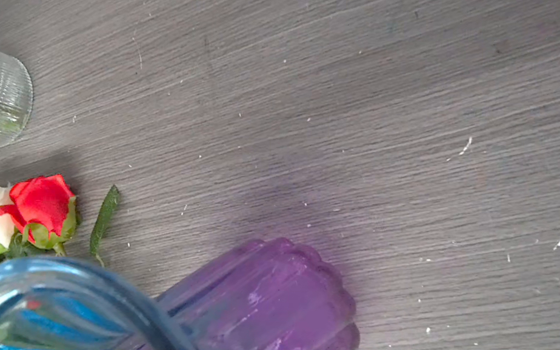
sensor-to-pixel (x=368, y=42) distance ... 302 millimetres.
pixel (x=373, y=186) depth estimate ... 290 millimetres.
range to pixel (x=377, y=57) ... 299 millimetres.
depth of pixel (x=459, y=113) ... 283 millimetres.
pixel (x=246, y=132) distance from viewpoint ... 317 millimetres.
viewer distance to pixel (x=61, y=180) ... 330 millimetres.
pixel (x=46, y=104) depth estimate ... 369 millimetres.
